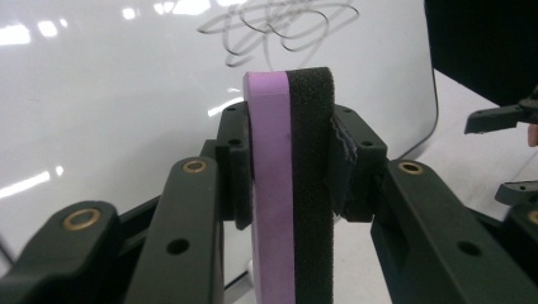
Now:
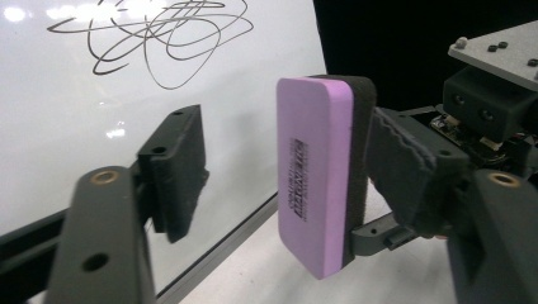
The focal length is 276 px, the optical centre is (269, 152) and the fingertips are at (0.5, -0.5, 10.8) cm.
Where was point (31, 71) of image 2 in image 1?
[185, 66]
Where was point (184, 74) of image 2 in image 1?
[296, 64]
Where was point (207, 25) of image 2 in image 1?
[317, 17]
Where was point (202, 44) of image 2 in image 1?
[311, 35]
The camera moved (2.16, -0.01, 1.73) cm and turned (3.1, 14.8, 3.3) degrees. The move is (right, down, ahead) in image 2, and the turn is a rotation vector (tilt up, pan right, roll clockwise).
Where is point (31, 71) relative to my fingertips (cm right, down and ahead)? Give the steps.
In image 1: (185, 66)
Lens distortion: small
Without the rotation = (185, 66) rotated by (-3.1, -14.8, -3.3) degrees = (95, 80)
Disparity in x = 95 - 31 = 64 px
Pixels from centre = 95 - 269 = -174 px
Depth = (focal length * move right - pixels from centre * move ahead) / disparity = (276 * 2.16 - (-174) * 1.73) / 64 = (596.16 - (-301.02)) / 64 = 897.18 / 64 = 14.0 cm
Right of the camera = (x - centre x) * depth / focal length = (31 - 269) * 14.0 / 276 = -12.1 cm
Down from the camera = (y - centre y) * depth / focal length = (71 - 152) * 14.0 / 276 = -4.1 cm
Offset = (right, down, depth) - fingertips = (-12.1, -4.1, 14.0) - (0.5, -0.5, 10.8) = (-12.6, -3.6, 3.2) cm
Between the fingers? no
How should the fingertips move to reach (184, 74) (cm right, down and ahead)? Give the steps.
In image 1: (296, 64)
Lens distortion: small
Without the rotation = (296, 64) rotated by (-3.1, -14.8, -3.3) degrees = (220, 80)
Disparity in x = 220 - 184 = 36 px
Pixels from centre = 220 - 269 = -49 px
Depth = (focal length * move right - pixels from centre * move ahead) / disparity = (276 * 2.16 - (-49) * 1.73) / 36 = (596.16 - (-84.77)) / 36 = 680.93 / 36 = 18.9 cm
Right of the camera = (x - centre x) * depth / focal length = (184 - 269) * 18.9 / 276 = -5.8 cm
Down from the camera = (y - centre y) * depth / focal length = (74 - 152) * 18.9 / 276 = -5.3 cm
Offset = (right, down, depth) - fingertips = (-5.8, -5.3, 18.9) - (0.5, -0.5, 10.8) = (-6.3, -4.8, 8.1) cm
Between the fingers? no
